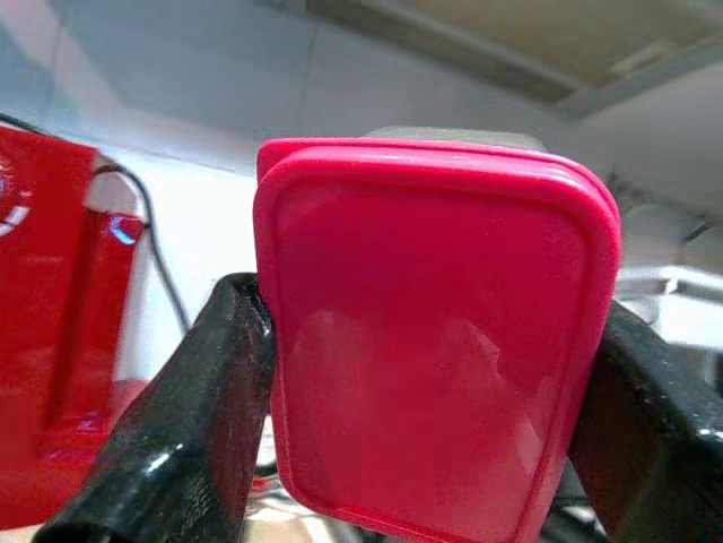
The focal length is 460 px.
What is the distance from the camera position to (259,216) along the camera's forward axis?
78mm

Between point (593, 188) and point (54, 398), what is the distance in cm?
38.7

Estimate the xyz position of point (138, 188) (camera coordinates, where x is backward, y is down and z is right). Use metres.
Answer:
(-0.434, -0.075, -0.215)

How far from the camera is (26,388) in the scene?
318 millimetres

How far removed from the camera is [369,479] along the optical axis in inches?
3.81

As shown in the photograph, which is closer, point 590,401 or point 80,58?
point 590,401

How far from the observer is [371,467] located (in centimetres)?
9.5

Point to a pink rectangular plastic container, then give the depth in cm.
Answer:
[435,339], 7.9 cm

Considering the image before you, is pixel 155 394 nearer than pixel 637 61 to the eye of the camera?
Yes

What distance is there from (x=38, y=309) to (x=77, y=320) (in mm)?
29

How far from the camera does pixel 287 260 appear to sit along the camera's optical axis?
0.080 metres

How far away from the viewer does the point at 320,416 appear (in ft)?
0.306

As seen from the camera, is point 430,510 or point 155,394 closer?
point 155,394

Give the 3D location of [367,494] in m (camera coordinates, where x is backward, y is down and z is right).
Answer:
(-0.098, 0.049, 0.001)

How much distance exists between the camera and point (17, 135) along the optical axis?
12.39 inches

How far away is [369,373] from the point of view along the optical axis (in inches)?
3.39

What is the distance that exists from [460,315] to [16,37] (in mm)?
592

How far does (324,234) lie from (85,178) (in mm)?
339
